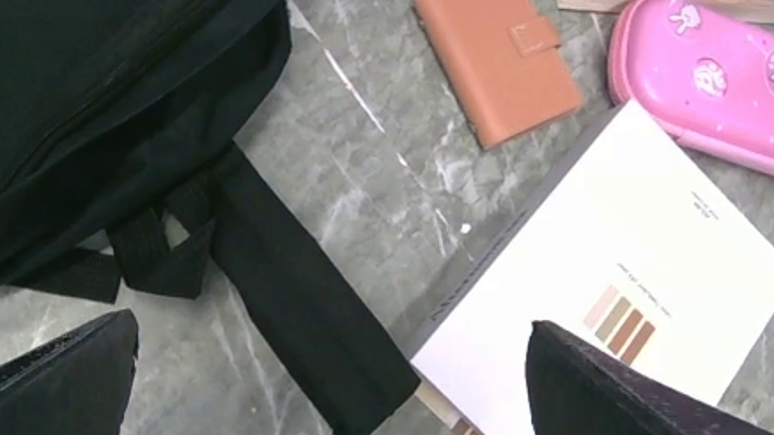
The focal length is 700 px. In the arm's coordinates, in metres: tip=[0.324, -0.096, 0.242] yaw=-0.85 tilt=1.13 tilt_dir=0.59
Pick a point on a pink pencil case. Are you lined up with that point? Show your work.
Pink pencil case: at (741, 94)
Spot straight below the gripper: (227, 380)
Gap right in the image ≈ 0.322 m
Gap up in the image ≈ 0.191 m
Image right, in the arm's axes = (cos(yaw), sin(yaw)) = (cos(-0.85), sin(-0.85)) = (0.660, -0.751)
Image up, in the arm's axes = (-sin(yaw), cos(yaw)) = (0.751, 0.660)
Move = gap right × image right + gap up × image up = 0.322 × (0.660, -0.751) + 0.191 × (0.751, 0.660) = (0.356, -0.116) m
Goal = tip + move = (0.324, -0.096) + (0.356, -0.116) = (0.680, -0.212) m
Distance to move = √(0.356² + (-0.116)²) = 0.374 m
Lined up (within 0.02 m)? 0.374 ≥ 0.02, so no
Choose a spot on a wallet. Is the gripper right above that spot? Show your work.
Wallet: at (493, 43)
Spot straight below the gripper: (227, 380)
Gap right in the image ≈ 0.150 m
Gap up in the image ≈ 0.208 m
Image right, in the arm's axes = (cos(yaw), sin(yaw)) = (cos(-0.85), sin(-0.85)) = (0.660, -0.751)
Image up, in the arm's axes = (-sin(yaw), cos(yaw)) = (0.751, 0.660)
Move = gap right × image right + gap up × image up = 0.150 × (0.660, -0.751) + 0.208 × (0.751, 0.660) = (0.255, 0.025) m
Goal = tip + move = (0.324, -0.096) + (0.255, 0.025) = (0.579, -0.071) m
Distance to move = √(0.255² + 0.025²) = 0.256 m
Lined up (within 0.02 m)? 0.256 ≥ 0.02, so no
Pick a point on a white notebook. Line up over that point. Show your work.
White notebook: at (631, 253)
Spot straight below the gripper: (227, 380)
Gap right in the image ≈ 0.225 m
Gap up in the image ≈ 0.075 m
Image right, in the arm's axes = (cos(yaw), sin(yaw)) = (cos(-0.85), sin(-0.85)) = (0.660, -0.751)
Image up, in the arm's axes = (-sin(yaw), cos(yaw)) = (0.751, 0.660)
Move = gap right × image right + gap up × image up = 0.225 × (0.660, -0.751) + 0.075 × (0.751, 0.660) = (0.205, -0.119) m
Goal = tip + move = (0.324, -0.096) + (0.205, -0.119) = (0.529, -0.215) m
Distance to move = √(0.205² + (-0.119)²) = 0.237 m
Lined up to begin with (within 0.02 m)? 0.237 ≥ 0.02, so no
